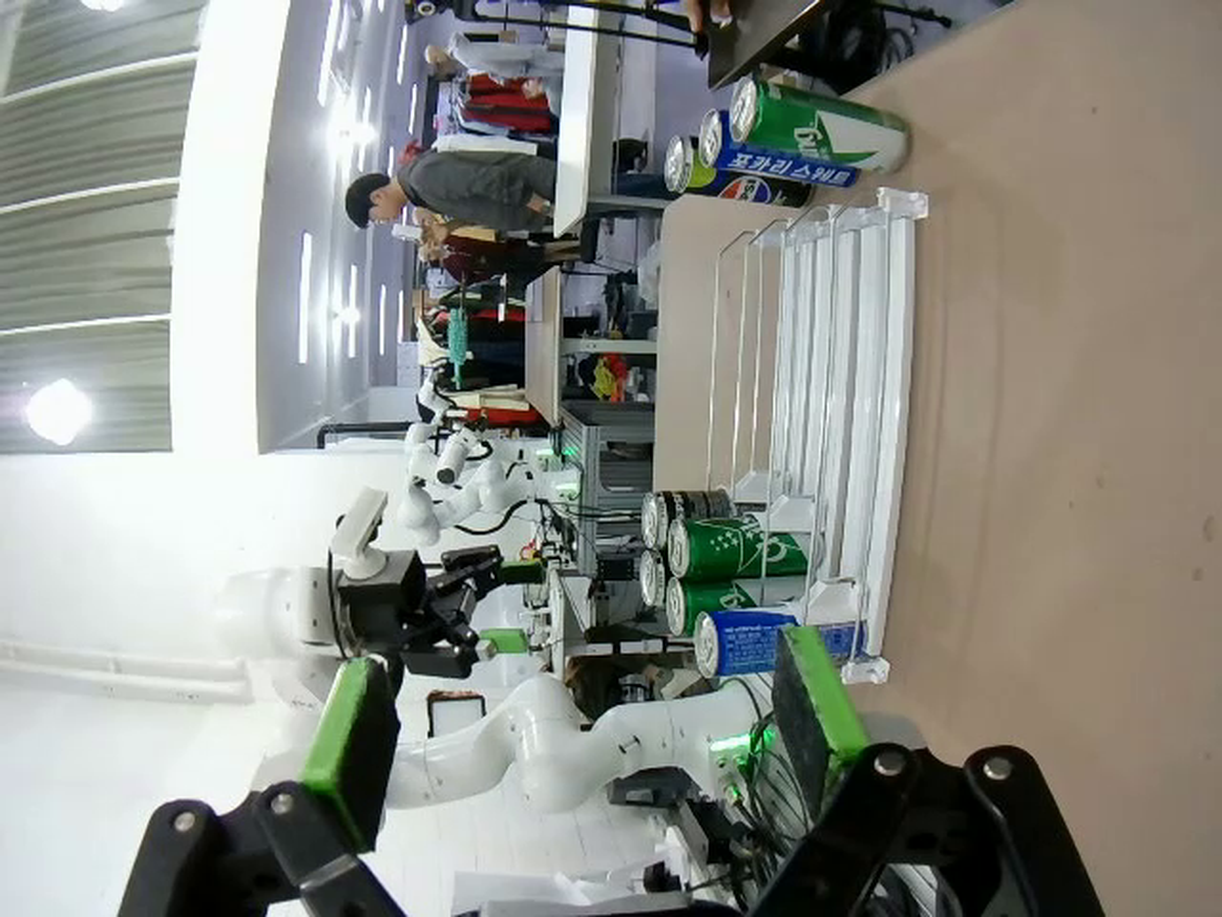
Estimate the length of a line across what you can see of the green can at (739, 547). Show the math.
True size ≈ 12.8 cm
Edges: (668, 552), (807, 544)
Size in the image = sqrt((807 - 668)^2 + (552 - 544)^2) = 139 px
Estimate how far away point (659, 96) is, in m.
3.677
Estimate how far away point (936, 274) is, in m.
0.446
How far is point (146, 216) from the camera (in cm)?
349.0
